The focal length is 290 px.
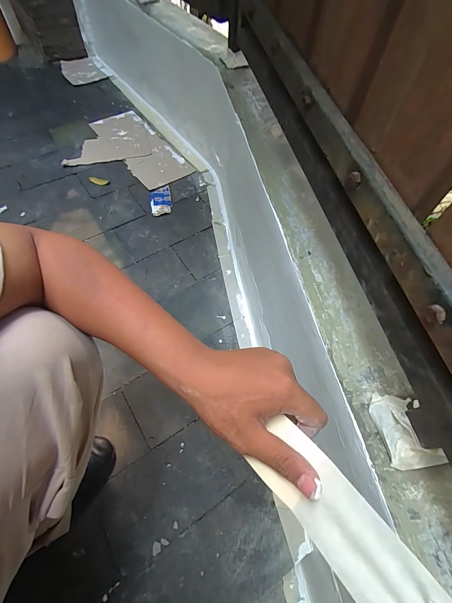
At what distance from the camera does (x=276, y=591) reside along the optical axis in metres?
0.583

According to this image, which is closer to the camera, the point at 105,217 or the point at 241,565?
the point at 241,565

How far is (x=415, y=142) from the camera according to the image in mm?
261

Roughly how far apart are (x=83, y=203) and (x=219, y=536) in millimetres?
928

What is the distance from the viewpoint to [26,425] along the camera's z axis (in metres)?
0.244

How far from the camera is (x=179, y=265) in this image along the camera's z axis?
2.699 ft

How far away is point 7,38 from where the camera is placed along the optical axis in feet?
3.599

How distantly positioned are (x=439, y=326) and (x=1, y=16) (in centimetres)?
178.3

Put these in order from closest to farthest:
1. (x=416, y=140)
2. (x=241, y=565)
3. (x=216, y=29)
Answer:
1. (x=416, y=140)
2. (x=241, y=565)
3. (x=216, y=29)

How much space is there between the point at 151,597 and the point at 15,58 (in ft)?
5.670

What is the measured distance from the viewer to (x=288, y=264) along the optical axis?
1.532 ft

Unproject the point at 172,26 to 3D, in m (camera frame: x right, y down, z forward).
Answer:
(-0.154, -0.792, 0.827)

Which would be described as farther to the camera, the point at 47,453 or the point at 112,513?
the point at 112,513

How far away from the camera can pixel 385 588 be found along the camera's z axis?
16.9 cm

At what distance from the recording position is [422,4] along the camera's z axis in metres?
0.238

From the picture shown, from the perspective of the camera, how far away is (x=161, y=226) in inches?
34.65

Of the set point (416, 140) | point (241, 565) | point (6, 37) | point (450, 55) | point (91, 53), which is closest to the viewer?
point (450, 55)

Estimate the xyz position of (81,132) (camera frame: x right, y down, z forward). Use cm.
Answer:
(-50.4, -59.2, 100.2)

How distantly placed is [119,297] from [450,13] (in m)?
0.354

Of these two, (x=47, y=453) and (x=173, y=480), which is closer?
(x=47, y=453)

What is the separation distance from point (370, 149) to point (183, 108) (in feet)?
3.145

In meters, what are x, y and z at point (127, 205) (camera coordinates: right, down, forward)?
(-0.309, -0.301, 0.900)

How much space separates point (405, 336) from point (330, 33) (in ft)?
1.281
